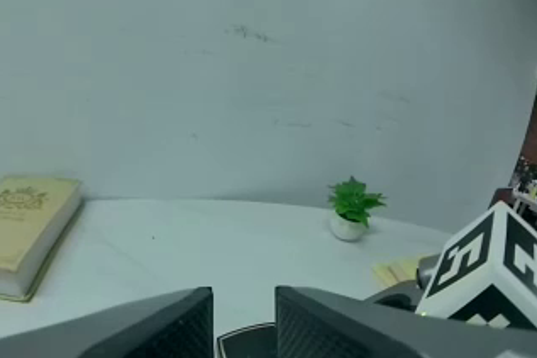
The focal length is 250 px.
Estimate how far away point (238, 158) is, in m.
0.492
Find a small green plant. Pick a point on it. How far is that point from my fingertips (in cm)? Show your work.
Where the fingertips would meet: pixel (266, 284), depth ~ 11.0 cm
Small green plant: pixel (349, 197), depth ~ 41.6 cm
Ahead = object depth - fingertip depth = 41.6 - 11.0 = 30.6 cm
Right of the fingertips ~ 16.3 cm
Down from the fingertips ~ -0.1 cm
Total distance = sqrt(ahead**2 + right**2 + down**2) = sqrt(30.6**2 + 16.3**2 + (-0.1)**2) = 34.7 cm
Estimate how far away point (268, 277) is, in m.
0.320
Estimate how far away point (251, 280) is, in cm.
31.1
